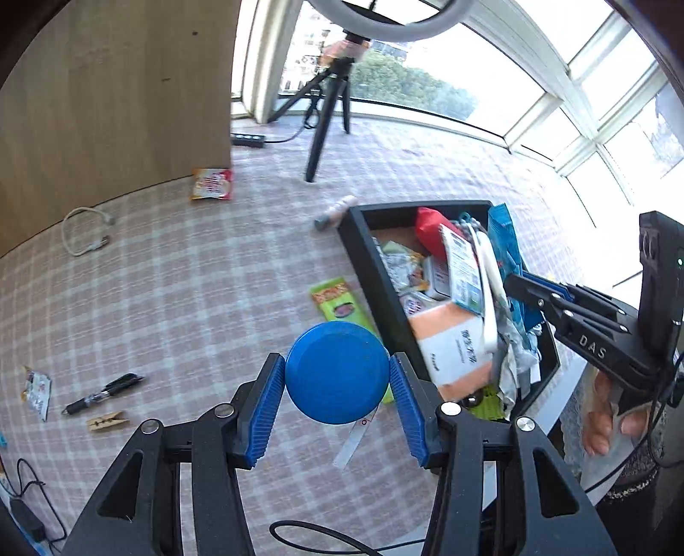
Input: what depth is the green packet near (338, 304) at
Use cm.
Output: 29.4
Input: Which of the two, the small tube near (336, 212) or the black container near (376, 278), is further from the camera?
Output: small tube
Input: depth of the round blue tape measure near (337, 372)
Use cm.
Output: 10.8
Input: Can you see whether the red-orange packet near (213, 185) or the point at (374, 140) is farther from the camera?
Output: point at (374, 140)
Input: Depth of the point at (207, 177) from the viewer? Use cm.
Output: 30.3
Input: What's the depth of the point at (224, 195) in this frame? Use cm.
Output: 30.4
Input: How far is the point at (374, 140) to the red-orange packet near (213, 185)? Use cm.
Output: 31.3
